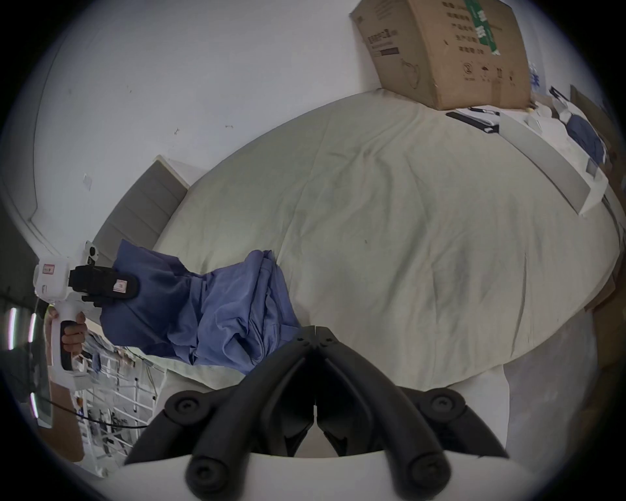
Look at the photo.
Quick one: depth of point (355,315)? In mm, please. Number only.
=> 196
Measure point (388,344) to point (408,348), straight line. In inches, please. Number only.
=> 0.8
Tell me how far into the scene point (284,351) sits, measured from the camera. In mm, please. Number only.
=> 78
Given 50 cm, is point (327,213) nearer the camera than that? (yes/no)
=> Yes
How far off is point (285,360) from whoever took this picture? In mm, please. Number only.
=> 71
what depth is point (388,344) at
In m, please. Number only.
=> 0.163
